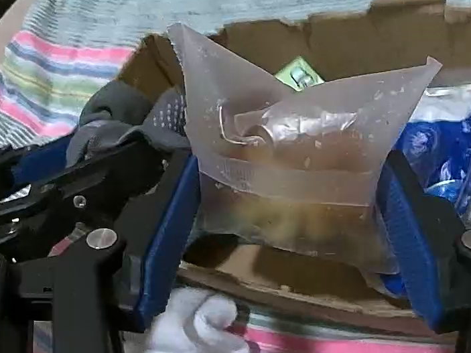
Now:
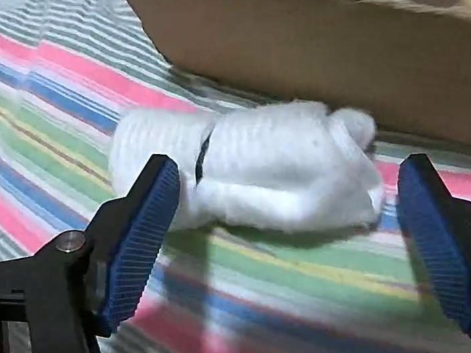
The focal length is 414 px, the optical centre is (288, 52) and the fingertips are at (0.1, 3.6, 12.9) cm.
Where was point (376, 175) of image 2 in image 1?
[239, 342]
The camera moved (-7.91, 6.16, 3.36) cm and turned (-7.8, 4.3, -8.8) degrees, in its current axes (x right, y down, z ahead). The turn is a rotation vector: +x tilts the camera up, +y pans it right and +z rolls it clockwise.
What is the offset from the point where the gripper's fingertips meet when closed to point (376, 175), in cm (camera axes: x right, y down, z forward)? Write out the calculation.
Match in image 1: (239, 342)
Lens distortion: too large to triangulate
Depth ≈ 12.4 cm
Right of the camera ≈ 2.8 cm
Down from the camera ≈ 3.9 cm
From the fingertips = (right, down, depth) − fingertips = (2.8, 3.9, 12.4) − (0.1, 3.6, 12.9) = (2.7, 0.3, -0.5) cm
If I closed now, would that point be between the fingertips? maybe
